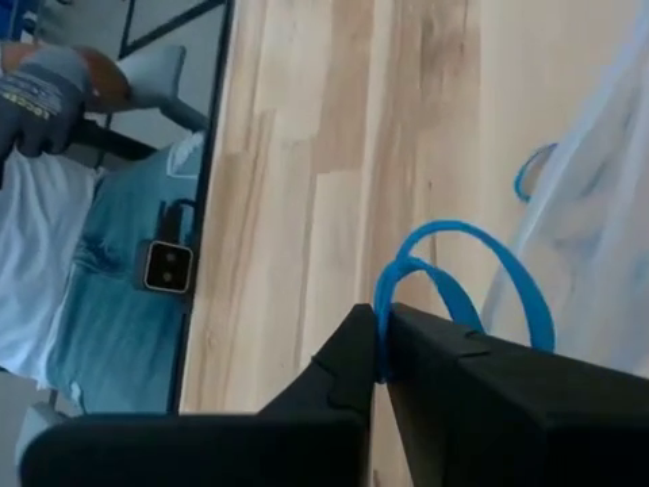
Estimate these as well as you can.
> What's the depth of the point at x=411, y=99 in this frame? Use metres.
0.313
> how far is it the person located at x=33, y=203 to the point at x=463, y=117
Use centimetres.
63.2
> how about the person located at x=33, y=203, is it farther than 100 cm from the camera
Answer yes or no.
No.
